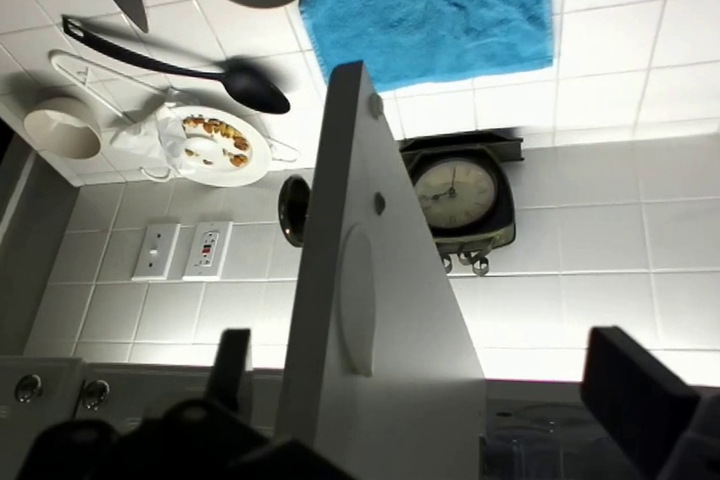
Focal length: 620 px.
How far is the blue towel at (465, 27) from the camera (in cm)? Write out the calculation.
Physical size ~ 30.7 cm
Opposite edges: (307, 27), (551, 27)
Size in pixels = 551 - 307 = 244 px
Depth = focal length * physical size / size in pixels = 620 * 30.7 / 244 = 78.0 cm
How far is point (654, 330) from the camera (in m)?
0.83
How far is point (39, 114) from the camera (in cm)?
102.0
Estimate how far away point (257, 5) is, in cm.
72.8
